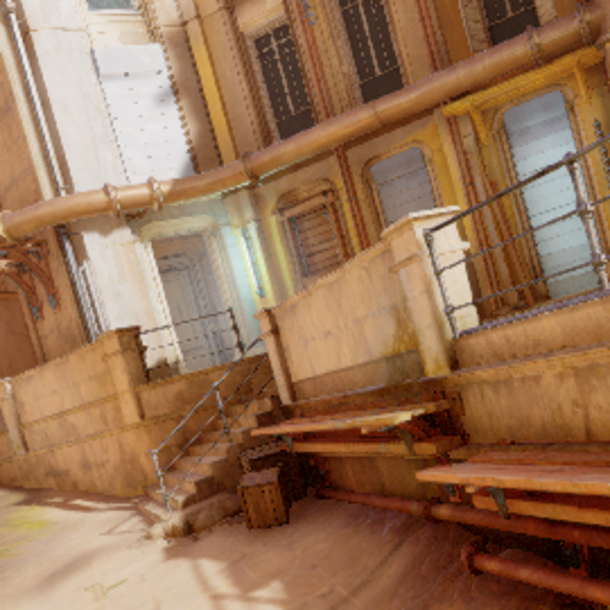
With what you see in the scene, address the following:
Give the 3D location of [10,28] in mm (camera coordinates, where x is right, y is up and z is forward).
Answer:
(-6158, 5735, 17052)

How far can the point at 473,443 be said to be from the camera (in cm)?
633

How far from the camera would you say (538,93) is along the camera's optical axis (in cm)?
1426

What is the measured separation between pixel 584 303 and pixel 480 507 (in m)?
1.98

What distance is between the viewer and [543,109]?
562 inches

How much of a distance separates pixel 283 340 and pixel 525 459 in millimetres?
6099

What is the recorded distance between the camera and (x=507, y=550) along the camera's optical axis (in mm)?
6129

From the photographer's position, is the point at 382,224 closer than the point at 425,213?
No

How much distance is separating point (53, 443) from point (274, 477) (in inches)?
356

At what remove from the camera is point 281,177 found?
669 inches

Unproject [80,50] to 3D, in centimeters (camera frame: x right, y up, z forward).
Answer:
(-476, 537, 1716)

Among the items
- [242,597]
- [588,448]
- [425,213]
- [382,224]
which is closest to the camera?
[588,448]

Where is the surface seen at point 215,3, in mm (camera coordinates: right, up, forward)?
(-1899, 6695, 17754)

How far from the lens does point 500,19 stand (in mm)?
15097

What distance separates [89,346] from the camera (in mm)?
15234

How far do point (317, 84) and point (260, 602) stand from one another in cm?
1181

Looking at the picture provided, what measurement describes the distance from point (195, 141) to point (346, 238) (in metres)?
4.26

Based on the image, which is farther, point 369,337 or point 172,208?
point 172,208

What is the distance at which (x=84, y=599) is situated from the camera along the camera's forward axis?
9.12 m

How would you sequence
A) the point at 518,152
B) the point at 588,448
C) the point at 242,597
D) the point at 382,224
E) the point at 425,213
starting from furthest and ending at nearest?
the point at 382,224 → the point at 518,152 → the point at 242,597 → the point at 425,213 → the point at 588,448

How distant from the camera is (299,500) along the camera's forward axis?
10.5m

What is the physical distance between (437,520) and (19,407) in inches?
532

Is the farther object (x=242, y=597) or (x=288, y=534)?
(x=288, y=534)
